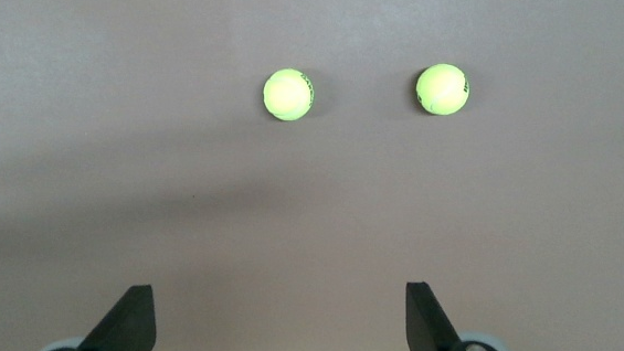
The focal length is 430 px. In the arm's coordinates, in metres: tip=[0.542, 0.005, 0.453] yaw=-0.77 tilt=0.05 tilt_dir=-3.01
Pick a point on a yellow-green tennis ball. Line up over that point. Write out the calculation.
Yellow-green tennis ball: at (442, 84)
Going straight down, the gripper lands at: (308, 126)
Error right in the picture ≈ 0.173 m
Error up in the picture ≈ 0.061 m
Picture right, in the arm's axes = (cos(yaw), sin(yaw)) = (cos(-0.77), sin(-0.77)) = (0.718, -0.696)
Picture up, in the arm's axes = (-sin(yaw), cos(yaw)) = (0.696, 0.718)
Move = error right × picture right + error up × picture up = 0.173 × (0.718, -0.696) + 0.061 × (0.696, 0.718) = (0.167, -0.077) m
Target = tip + move = (0.542, 0.005) + (0.167, -0.077) = (0.709, -0.072) m
Distance to move = √(0.167² + (-0.077)²) = 0.184 m
Lined up to begin with (within 0.02 m)? 0.184 ≥ 0.02, so no
